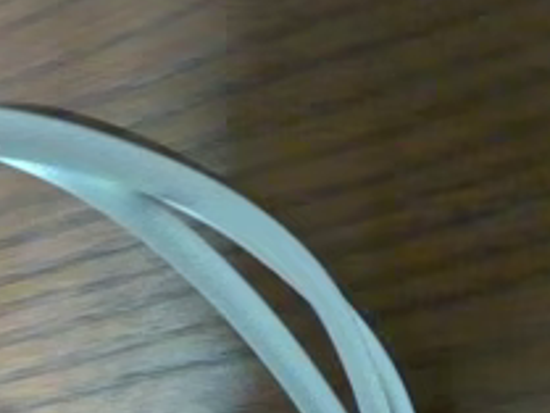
1. Can you tell how far the spot at pixel 348,311 is from the camera?
approximately 8.9 centimetres
2. Estimate how far the spot at pixel 232,98 lies from the spot at pixel 319,198 in the physical scene.
approximately 1.3 centimetres
3. How far is the spot at pixel 477,135 from me, looking through this camera?
approximately 8.2 centimetres
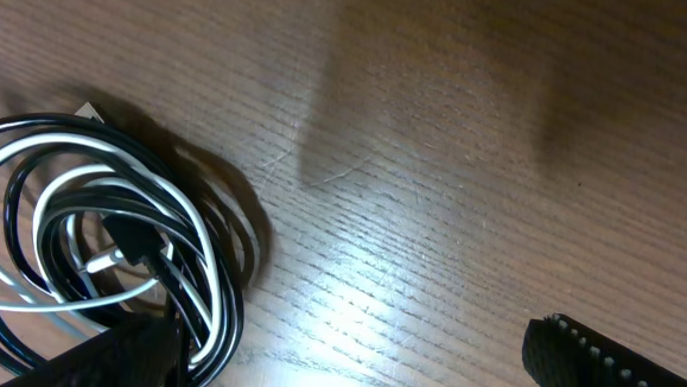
4. Can you tell how far the spot at pixel 305,166 is from the camera?
approximately 14.5 centimetres
5. Estimate how far the spot at pixel 527,102 lies from the spot at pixel 110,12 in the physical scene.
approximately 14.7 centimetres
6. How far is the spot at pixel 571,203 from me, looking through this camera?
approximately 13.3 centimetres
